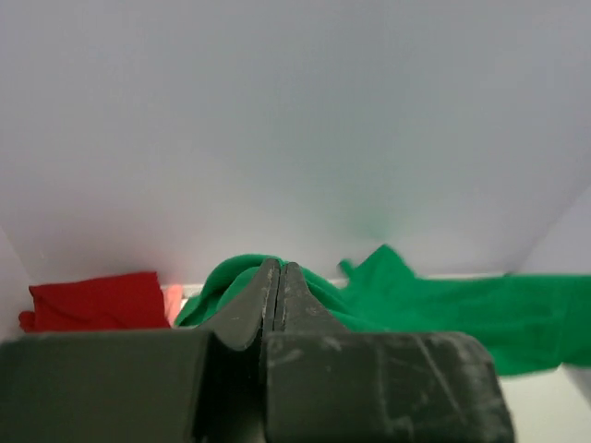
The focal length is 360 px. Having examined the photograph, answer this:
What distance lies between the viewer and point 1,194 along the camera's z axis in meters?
0.592

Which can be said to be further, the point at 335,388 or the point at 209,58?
the point at 209,58

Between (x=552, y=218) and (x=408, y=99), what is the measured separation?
0.539m

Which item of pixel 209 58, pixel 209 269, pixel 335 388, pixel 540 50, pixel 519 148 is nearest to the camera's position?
pixel 335 388

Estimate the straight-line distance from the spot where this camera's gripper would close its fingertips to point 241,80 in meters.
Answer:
0.439

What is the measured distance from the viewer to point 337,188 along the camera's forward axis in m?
0.689

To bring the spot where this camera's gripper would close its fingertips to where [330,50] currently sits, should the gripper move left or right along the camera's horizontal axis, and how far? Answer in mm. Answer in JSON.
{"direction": "right", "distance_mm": 51}

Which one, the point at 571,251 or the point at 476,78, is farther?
the point at 571,251

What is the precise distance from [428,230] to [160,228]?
0.573m

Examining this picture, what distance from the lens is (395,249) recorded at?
0.844 m

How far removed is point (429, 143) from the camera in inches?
25.40

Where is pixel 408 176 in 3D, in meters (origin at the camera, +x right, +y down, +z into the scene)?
(0.212, -0.096, 0.693)

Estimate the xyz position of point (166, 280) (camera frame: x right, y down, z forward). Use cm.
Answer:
(-29.2, 11.9, 80.1)

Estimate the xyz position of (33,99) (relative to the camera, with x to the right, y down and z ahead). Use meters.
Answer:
(-0.367, -0.177, 0.496)

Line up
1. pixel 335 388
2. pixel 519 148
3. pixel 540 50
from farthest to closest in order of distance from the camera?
pixel 519 148 → pixel 540 50 → pixel 335 388

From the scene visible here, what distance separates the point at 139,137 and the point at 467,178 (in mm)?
607

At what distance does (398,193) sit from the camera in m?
0.719

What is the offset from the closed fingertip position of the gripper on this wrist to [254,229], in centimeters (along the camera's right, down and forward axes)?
(-8.3, -1.1, 58.3)

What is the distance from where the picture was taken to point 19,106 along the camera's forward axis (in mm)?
500

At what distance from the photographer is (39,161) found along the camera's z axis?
1.842 feet

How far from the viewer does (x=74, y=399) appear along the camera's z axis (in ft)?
0.102

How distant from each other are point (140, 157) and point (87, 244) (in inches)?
9.47

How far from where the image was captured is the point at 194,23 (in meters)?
0.457

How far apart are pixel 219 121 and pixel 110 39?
17.4 cm

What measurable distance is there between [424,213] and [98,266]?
27.27 inches

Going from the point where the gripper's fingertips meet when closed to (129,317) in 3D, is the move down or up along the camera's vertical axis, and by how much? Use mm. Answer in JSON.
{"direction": "down", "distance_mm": 151}

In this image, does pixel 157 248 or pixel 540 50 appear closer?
pixel 540 50
